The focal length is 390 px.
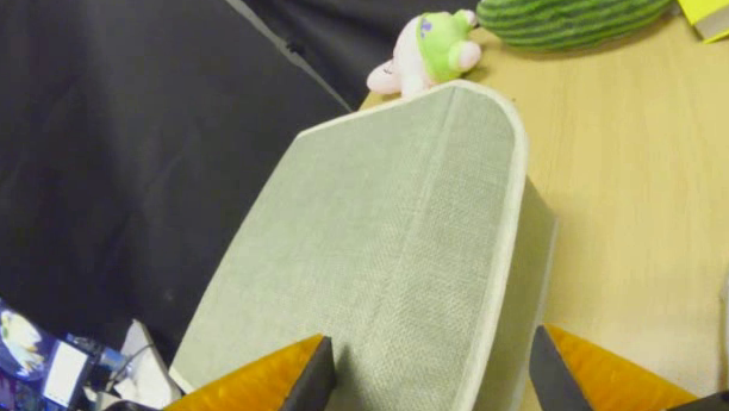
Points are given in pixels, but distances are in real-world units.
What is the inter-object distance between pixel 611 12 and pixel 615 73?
3.56 inches

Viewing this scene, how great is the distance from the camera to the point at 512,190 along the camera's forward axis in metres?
0.17

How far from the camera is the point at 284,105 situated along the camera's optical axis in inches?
40.52

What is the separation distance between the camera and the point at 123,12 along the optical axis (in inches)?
28.83

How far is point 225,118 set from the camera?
37.31 inches

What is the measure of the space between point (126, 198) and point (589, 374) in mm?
992

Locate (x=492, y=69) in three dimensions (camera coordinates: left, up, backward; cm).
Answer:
(-19.9, 25.0, -56.6)

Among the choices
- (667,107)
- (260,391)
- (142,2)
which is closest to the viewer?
(260,391)

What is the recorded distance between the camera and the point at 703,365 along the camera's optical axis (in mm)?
152

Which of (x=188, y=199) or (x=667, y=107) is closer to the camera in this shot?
(x=667, y=107)

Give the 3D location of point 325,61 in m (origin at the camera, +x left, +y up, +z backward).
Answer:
(0.123, 0.473, -1.058)

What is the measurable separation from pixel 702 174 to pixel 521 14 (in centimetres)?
33.4

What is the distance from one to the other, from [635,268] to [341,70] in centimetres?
100.9

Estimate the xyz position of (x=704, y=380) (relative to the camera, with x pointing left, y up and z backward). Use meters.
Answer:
(-0.199, -0.128, -0.144)

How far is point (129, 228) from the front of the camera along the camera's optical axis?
846 millimetres

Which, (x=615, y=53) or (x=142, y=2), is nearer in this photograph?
(x=615, y=53)

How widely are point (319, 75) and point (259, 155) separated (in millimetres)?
340

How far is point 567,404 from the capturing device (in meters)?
0.10

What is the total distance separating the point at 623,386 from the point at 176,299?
41.13 inches

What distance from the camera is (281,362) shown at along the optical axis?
129 mm

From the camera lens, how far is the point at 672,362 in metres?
0.17

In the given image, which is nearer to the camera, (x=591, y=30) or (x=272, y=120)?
(x=591, y=30)

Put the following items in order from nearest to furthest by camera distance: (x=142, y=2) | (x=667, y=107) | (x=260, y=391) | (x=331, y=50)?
(x=260, y=391)
(x=667, y=107)
(x=142, y=2)
(x=331, y=50)
